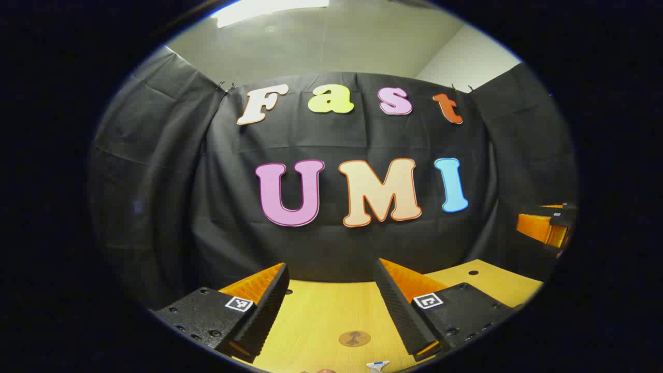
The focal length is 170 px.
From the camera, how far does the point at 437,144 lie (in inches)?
27.54

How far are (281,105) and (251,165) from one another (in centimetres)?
42.1

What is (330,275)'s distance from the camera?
2.128ft

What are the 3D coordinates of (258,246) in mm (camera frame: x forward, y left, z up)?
(649, 325, -290)

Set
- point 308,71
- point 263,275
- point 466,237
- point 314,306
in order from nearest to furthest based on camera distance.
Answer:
point 263,275 < point 314,306 < point 466,237 < point 308,71

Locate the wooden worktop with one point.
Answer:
(316, 321)

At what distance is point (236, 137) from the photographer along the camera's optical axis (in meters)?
0.737

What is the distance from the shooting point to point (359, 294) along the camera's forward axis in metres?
0.524

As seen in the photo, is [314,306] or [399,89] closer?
[314,306]

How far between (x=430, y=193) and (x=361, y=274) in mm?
526

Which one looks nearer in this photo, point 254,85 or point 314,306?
point 314,306

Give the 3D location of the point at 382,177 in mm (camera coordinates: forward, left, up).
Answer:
(683, -218, 54)

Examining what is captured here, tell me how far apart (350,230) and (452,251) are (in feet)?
1.821

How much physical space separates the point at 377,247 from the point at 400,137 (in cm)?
59.2

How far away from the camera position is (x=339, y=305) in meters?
0.443

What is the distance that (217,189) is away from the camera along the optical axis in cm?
66.6

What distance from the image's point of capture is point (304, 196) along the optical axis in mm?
663

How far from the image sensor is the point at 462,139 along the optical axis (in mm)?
692
